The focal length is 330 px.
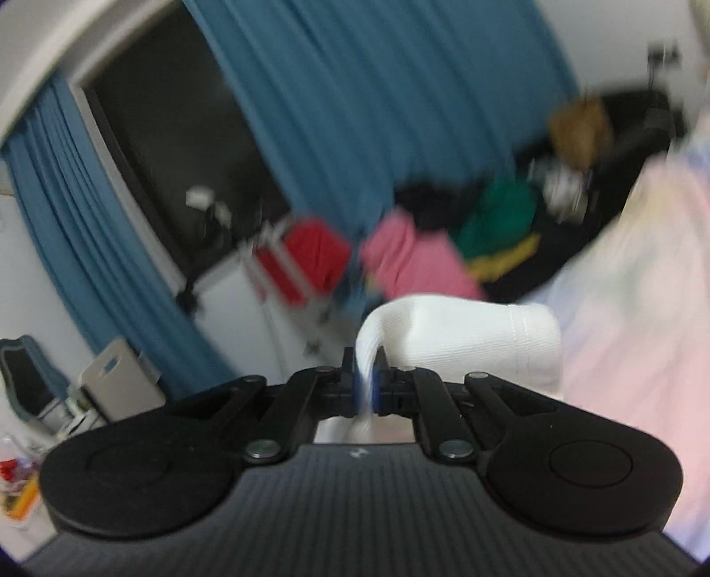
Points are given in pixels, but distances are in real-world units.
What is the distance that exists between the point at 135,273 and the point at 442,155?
63.58 inches

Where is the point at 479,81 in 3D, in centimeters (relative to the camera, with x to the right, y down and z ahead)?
(53.1, -92.7, 123.4)

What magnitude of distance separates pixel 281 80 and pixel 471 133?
2.850ft

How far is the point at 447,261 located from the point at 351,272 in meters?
0.431

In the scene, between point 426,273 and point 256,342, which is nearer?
point 426,273

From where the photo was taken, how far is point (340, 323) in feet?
4.225

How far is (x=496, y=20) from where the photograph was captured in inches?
44.13

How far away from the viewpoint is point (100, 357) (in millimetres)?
961

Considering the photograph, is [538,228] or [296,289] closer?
[538,228]

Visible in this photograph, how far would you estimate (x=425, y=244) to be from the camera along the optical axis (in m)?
1.144

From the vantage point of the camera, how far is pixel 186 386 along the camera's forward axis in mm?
1630

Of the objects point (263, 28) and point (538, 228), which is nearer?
point (538, 228)

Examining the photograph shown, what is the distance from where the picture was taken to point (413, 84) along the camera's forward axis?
124.9 centimetres

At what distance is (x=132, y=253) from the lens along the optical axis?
54.68 inches

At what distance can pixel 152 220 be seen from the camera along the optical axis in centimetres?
153.8

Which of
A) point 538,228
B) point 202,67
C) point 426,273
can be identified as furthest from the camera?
point 202,67

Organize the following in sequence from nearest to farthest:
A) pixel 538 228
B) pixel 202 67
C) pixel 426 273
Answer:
pixel 538 228 < pixel 426 273 < pixel 202 67

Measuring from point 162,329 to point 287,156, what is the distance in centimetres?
111.8

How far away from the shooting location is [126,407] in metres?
0.996

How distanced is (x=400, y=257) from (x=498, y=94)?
0.932 metres

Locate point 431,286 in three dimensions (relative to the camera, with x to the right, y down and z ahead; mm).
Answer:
(216, 6, 1025)

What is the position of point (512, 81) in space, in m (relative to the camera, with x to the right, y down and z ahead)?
(0.707, -0.965, 1.237)

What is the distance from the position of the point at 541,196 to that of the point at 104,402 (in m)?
1.689
